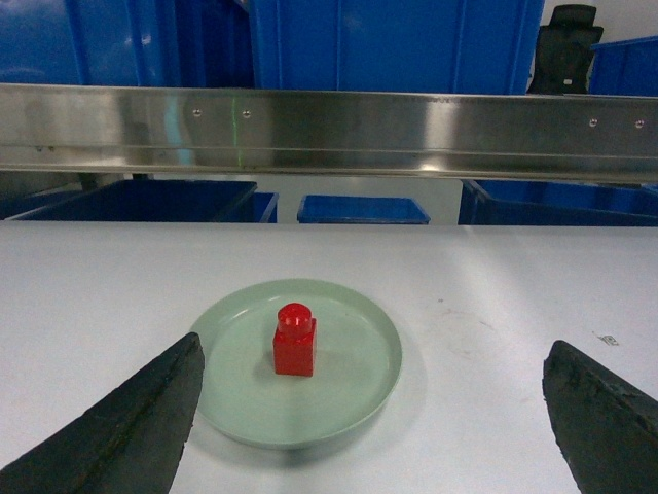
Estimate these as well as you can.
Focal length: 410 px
the red block at (x=293, y=344) z-depth (millimetres): 315
the red block at (x=293, y=344) width, estimated (millimetres): 32
measured depth of the large blue bin at (x=355, y=45) (millimetres): 448
the green plate at (x=265, y=409) depth value (millimetres): 306
